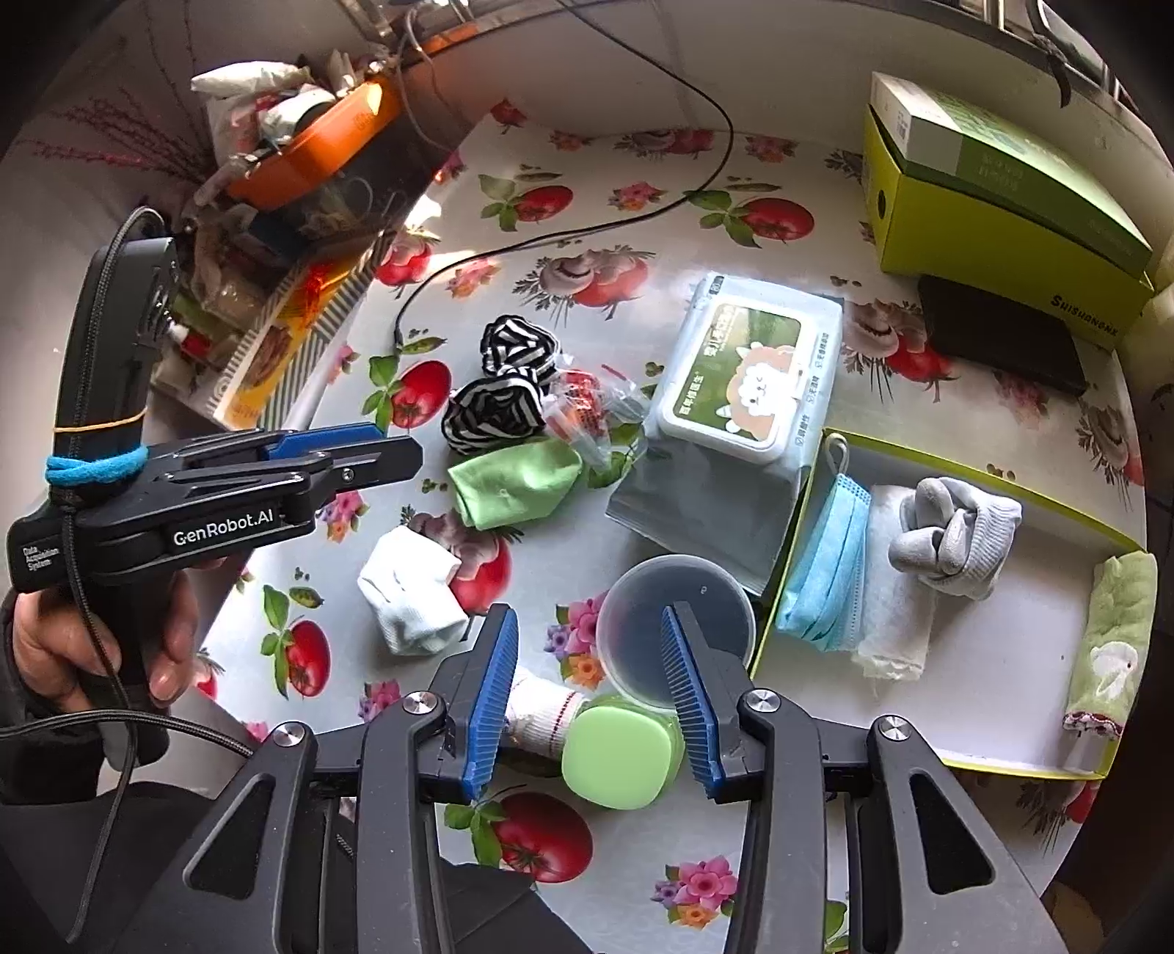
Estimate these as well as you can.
Query: Let's figure out how wide the green towel near (x=511, y=485) is. [centimeters] No need to be exact. Return JSON.
Result: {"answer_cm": 5}
Query: Report the depth value at the blue face mask near (x=825, y=588). [centimeters] No need to be exact. Return JSON.
Result: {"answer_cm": 19}
Query: What's the depth to the white cloth near (x=405, y=577)? [centimeters] No need to be exact. Return JSON.
Result: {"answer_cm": 27}
Query: Can you tell how far the green towel near (x=511, y=485) is from the camera? [centimeters] No need to be exact. Return JSON.
Result: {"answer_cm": 28}
